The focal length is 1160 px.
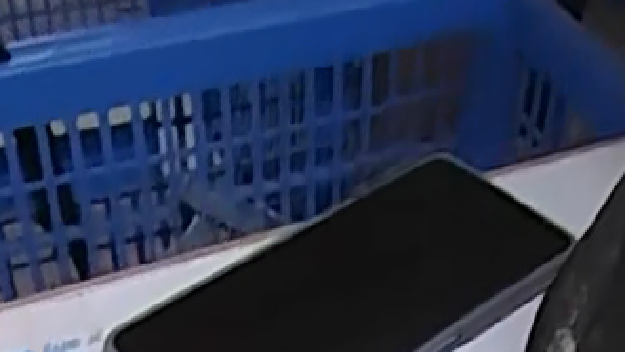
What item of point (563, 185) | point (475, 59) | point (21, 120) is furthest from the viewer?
point (475, 59)

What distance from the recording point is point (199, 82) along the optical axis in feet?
3.75

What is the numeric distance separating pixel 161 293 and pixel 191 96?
0.75 m

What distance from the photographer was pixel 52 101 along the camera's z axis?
1.07m

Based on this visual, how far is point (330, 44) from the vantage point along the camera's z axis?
112.7cm

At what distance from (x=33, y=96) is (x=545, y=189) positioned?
67.5cm

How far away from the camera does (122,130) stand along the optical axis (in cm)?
113.4

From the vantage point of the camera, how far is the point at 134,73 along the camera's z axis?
1091 mm

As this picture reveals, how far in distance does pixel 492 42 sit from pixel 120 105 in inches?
15.12

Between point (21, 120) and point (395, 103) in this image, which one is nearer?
point (21, 120)

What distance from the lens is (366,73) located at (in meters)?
1.18

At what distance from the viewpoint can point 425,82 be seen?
1203 mm

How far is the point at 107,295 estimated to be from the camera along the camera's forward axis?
16.59 inches

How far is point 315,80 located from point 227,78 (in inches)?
3.44

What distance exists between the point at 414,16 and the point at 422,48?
0.03 metres

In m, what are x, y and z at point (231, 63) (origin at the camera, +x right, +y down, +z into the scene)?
(-0.077, -0.108, 1.120)

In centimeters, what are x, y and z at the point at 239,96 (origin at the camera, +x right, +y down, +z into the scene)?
(-7.4, -8.1, 117.9)

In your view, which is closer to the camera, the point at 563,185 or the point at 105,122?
the point at 563,185

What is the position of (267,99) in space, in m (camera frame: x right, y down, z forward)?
(-0.045, -0.077, 1.183)

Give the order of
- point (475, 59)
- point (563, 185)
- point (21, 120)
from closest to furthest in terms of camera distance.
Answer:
point (563, 185) → point (21, 120) → point (475, 59)

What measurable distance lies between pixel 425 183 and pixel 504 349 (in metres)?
0.09

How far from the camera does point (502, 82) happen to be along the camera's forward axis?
123.0cm
